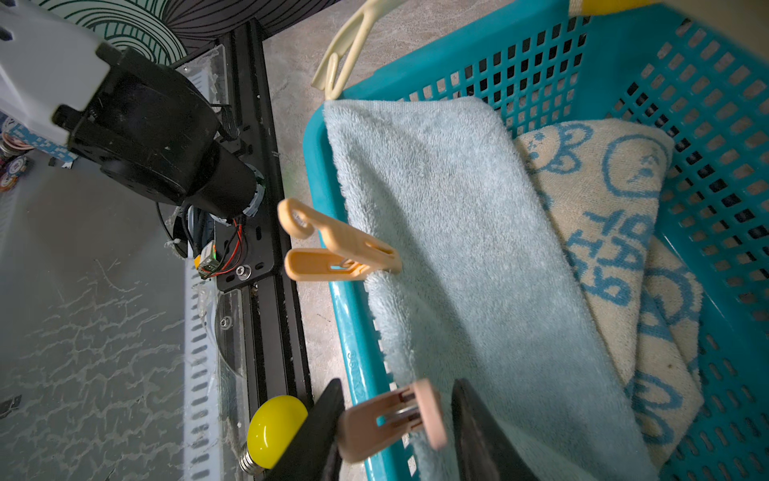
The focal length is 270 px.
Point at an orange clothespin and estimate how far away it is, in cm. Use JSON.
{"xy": [356, 254], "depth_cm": 10.3}
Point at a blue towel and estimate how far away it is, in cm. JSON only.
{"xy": [482, 313], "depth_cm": 15.6}
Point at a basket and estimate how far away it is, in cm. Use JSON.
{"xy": [639, 65], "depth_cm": 19.6}
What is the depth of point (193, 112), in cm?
20.3
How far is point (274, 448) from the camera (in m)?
0.196
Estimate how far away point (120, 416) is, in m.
0.270
